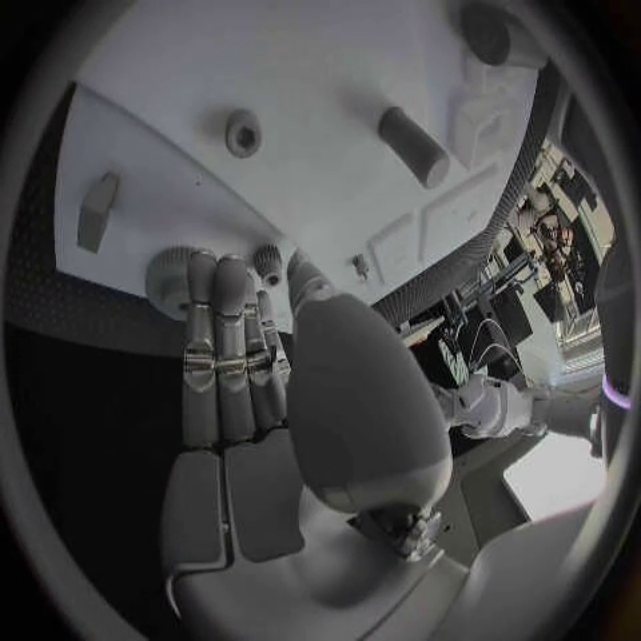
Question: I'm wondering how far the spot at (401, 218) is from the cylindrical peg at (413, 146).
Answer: Between the cylindrical peg at (413, 146) and the spot at (401, 218), the distance is 10.7 cm.

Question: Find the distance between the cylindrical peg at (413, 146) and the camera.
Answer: In camera coordinates, the cylindrical peg at (413, 146) has a depth of 5.6 cm.

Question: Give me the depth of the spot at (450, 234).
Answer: The spot at (450, 234) appears at a camera distance of 20.3 cm.

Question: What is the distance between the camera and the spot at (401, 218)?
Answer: In camera coordinates, the spot at (401, 218) has a depth of 15.3 cm.

